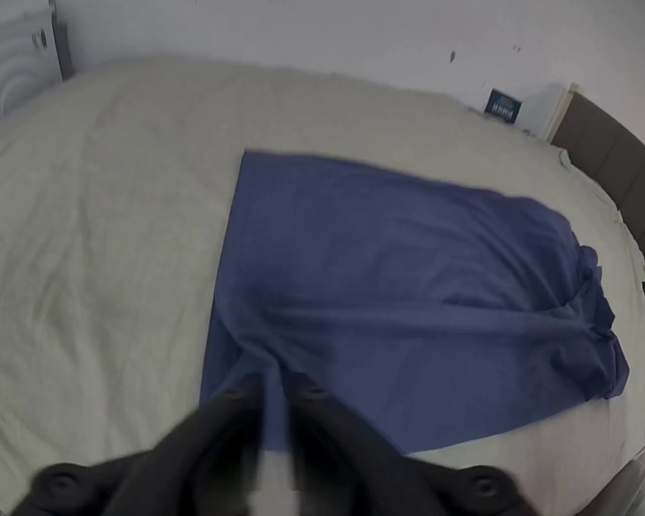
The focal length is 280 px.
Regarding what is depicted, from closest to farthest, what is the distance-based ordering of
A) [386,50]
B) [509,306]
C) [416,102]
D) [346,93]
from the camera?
[509,306] < [346,93] < [416,102] < [386,50]

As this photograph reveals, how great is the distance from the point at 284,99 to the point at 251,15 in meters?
0.564

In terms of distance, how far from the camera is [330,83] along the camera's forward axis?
2.325ft

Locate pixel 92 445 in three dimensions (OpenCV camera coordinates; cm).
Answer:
(-15.4, 13.7, 12.3)

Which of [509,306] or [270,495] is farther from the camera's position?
[509,306]

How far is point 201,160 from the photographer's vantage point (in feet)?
1.121

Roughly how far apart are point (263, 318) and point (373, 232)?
6.25 inches

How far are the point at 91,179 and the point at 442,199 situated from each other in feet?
1.610

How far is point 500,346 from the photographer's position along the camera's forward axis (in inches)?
10.18

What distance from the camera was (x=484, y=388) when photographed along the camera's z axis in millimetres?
224

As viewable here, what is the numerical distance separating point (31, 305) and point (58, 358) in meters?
0.071

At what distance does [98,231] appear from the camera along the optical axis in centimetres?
23.3

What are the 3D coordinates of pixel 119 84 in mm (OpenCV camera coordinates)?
(-522, -470, 520)

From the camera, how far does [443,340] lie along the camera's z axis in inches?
9.74

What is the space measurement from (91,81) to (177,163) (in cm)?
66.6

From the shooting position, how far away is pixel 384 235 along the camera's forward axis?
1.028 ft

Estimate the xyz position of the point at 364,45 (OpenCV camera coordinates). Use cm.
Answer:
(18.1, -75.8, 83.0)

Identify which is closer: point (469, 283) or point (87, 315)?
point (87, 315)

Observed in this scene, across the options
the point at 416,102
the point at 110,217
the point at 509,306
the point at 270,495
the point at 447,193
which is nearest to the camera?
the point at 270,495

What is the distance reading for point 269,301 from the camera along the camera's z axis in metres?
0.234

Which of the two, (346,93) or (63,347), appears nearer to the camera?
(63,347)

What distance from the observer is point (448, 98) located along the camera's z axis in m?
0.933

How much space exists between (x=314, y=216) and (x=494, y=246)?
25.6 cm
